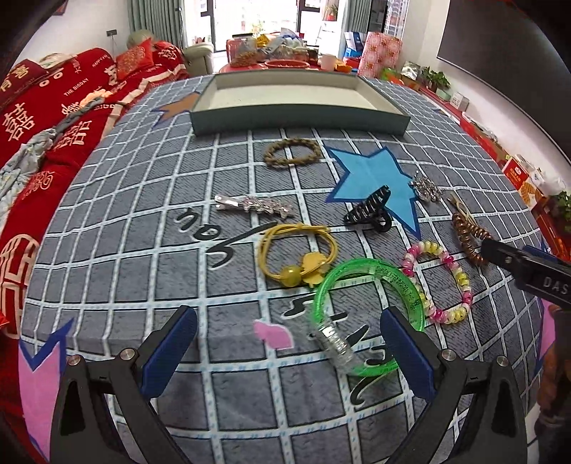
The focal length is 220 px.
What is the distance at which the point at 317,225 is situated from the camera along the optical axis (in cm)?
16.7

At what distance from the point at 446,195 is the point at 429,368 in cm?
21.9

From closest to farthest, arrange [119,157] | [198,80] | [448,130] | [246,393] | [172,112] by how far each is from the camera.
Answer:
[246,393]
[119,157]
[172,112]
[448,130]
[198,80]

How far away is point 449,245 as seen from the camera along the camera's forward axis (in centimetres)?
16.2

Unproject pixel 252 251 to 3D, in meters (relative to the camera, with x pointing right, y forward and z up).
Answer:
(-0.025, 0.151, -0.005)

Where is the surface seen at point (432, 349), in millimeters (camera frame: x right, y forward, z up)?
(56, 65, -41)

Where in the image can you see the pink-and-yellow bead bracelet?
[441,282]

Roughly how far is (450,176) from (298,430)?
0.313 m

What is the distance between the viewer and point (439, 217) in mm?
180

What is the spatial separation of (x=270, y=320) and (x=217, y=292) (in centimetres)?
3.8

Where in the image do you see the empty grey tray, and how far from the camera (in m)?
[300, 120], 0.236 m

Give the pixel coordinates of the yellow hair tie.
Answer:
(298, 255)

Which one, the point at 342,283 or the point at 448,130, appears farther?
the point at 448,130

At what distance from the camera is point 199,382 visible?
0.332ft

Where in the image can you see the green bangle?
(371, 314)

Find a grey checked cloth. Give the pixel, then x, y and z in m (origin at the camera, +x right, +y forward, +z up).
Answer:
(143, 200), at (-0.139, 0.176, 0.042)

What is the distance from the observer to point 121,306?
121mm

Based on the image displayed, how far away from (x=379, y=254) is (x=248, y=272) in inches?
3.75

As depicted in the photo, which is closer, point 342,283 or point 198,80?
point 342,283

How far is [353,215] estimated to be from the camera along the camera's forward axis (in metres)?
0.164

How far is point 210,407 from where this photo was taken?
0.093 m

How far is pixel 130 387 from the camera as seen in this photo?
0.045 m
